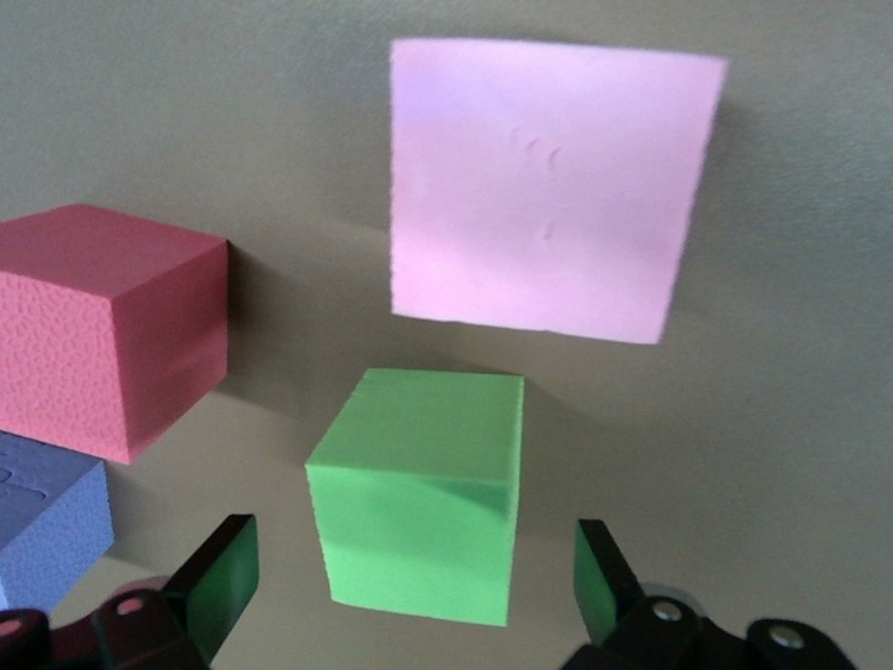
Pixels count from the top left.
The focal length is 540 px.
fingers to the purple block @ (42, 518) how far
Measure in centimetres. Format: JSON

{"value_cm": 17.8}

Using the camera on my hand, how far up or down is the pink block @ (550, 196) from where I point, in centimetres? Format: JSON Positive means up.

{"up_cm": 9.7}

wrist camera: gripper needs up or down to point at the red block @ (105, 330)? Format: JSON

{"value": "up"}

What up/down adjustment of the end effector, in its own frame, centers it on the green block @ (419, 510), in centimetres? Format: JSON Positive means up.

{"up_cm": 1.4}

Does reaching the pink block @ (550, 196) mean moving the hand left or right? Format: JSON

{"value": "right"}

